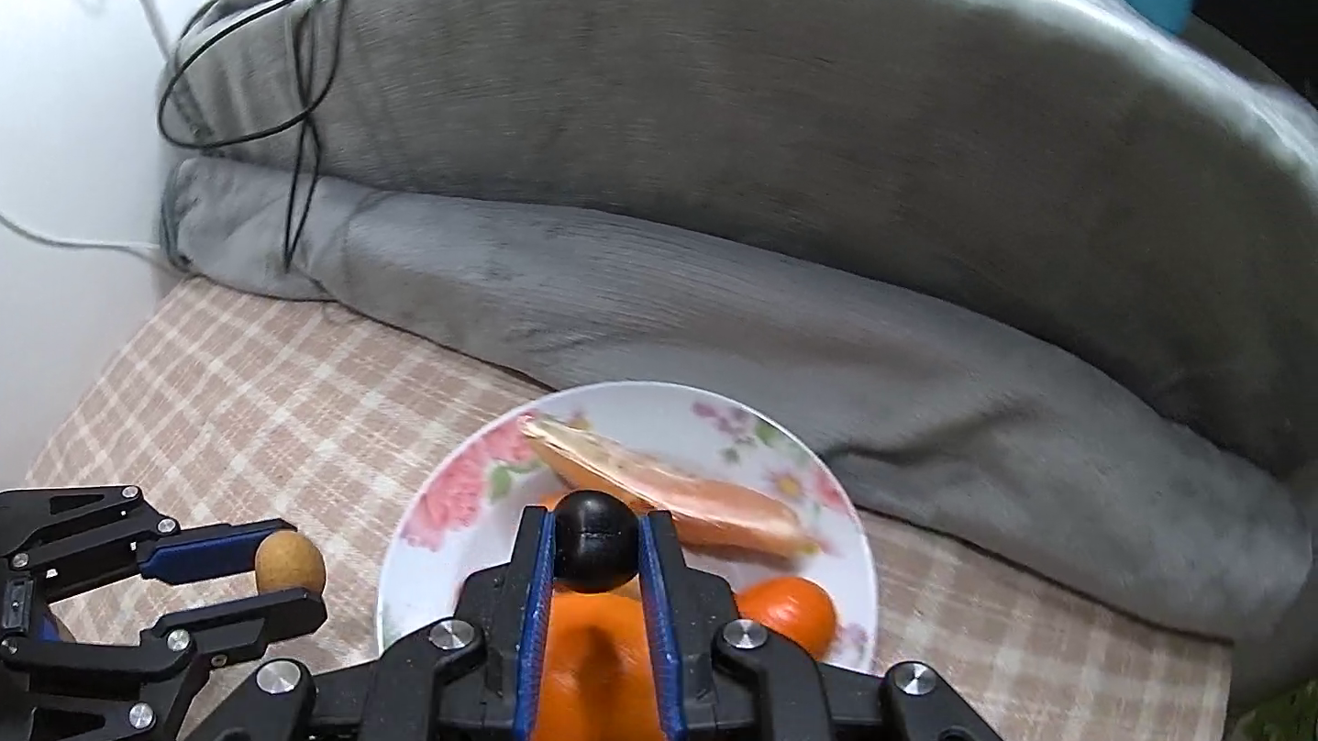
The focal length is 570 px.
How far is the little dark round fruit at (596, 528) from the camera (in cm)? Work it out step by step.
Real size ≈ 2.3 cm
Edge pixels: (596, 491), (597, 592)
Size in the image = √((597 - 596)² + (592 - 491)²) = 101 px
Distance = focal length × real size / size in the image = 570 × 2.3 / 101 = 13.0 cm
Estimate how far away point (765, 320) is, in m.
0.217
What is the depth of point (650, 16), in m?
0.171
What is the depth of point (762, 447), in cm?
21.6
